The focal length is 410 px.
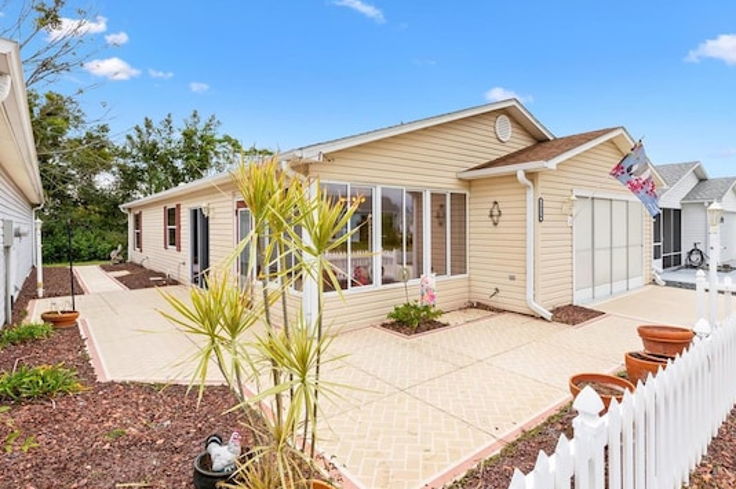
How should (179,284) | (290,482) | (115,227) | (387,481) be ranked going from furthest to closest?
(115,227), (179,284), (387,481), (290,482)

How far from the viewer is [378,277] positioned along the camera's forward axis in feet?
25.5

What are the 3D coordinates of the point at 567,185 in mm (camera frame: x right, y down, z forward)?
(4316, -1285, 8441)

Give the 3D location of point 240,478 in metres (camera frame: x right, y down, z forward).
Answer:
(-0.83, 1.54, 2.81)

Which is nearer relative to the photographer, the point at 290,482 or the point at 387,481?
the point at 290,482

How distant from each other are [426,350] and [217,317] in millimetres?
4321

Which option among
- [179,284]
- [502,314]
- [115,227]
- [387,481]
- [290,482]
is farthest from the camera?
[115,227]

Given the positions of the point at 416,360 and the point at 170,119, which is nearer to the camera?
the point at 416,360

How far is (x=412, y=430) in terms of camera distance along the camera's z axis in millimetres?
3780

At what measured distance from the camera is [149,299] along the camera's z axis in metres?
11.1

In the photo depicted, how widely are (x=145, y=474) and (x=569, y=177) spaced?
8600mm

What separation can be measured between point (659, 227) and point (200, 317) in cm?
1629

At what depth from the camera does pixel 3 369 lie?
5567 mm

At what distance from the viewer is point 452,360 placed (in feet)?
18.5

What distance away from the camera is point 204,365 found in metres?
2.16

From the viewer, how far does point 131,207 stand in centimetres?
1951

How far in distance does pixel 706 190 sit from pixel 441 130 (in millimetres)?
14904

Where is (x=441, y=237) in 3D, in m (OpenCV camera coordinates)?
(1.60, -0.16, 8.58)

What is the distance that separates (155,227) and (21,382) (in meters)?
13.3

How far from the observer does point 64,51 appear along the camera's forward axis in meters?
13.3

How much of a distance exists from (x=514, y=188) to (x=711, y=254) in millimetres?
3542

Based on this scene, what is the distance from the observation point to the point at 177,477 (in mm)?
3163

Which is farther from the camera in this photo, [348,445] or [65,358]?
[65,358]
